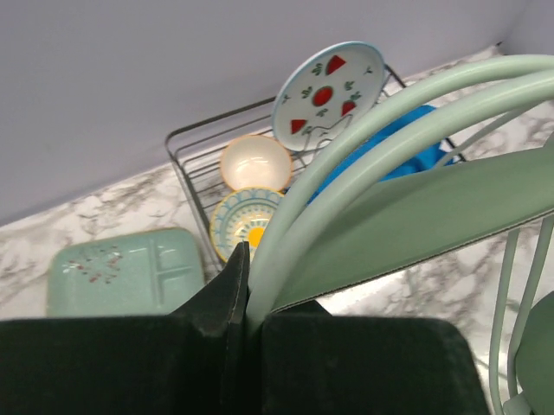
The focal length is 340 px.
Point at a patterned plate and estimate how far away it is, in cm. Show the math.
Pixel: (335, 86)
Edge pixels: (274, 135), (378, 53)
Size in the image = sqrt((378 - 274)^2 + (135 - 53)^2) = 132 px
Actual size ≈ 19.9 cm
Depth = focal length * actual size / size in the image = 340 * 19.9 / 132 = 51.3 cm
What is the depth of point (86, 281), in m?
0.503
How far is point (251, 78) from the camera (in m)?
0.528
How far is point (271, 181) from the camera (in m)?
0.541
